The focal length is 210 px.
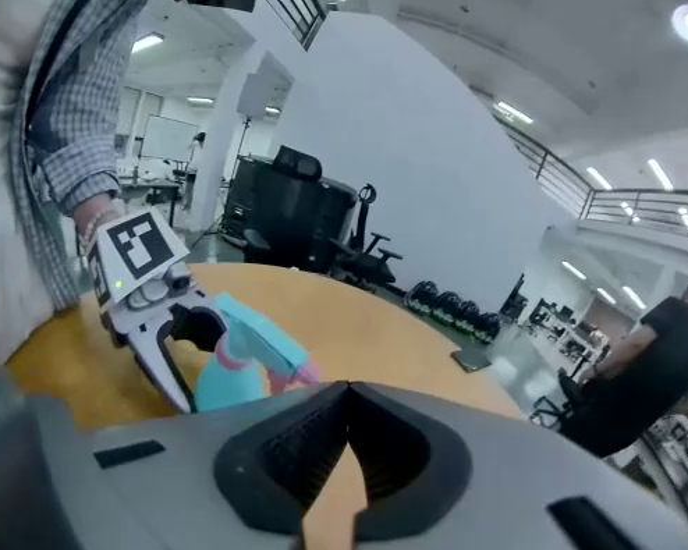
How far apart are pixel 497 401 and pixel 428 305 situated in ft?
7.93

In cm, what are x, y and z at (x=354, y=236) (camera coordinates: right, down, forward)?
(10.7, -40.1, 212.8)

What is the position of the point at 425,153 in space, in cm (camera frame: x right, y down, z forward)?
(100.0, -150.3, 230.1)

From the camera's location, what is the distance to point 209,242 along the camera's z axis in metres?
2.34

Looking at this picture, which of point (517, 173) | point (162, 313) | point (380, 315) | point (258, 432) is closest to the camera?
point (258, 432)

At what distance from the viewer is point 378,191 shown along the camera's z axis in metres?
2.53

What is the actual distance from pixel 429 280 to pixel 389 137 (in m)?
1.95

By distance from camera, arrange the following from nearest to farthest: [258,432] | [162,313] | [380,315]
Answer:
[258,432] → [162,313] → [380,315]

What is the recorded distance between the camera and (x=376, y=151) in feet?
7.82

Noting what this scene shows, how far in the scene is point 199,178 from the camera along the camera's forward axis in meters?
2.29

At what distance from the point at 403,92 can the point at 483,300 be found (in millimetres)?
3045

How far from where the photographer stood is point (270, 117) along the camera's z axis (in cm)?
264.2

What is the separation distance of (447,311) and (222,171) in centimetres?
351.5

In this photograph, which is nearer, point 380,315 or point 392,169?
point 380,315

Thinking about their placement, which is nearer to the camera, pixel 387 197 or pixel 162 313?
pixel 162 313

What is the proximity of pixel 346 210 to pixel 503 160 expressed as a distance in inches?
87.38

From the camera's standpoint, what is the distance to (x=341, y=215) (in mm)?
2153

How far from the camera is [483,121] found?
2046 mm

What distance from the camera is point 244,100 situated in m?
1.75

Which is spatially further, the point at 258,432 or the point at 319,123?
the point at 319,123

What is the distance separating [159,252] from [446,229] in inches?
113.31

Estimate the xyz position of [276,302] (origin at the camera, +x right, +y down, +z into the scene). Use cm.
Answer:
(-15.6, 6.4, 47.0)

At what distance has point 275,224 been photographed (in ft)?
4.89
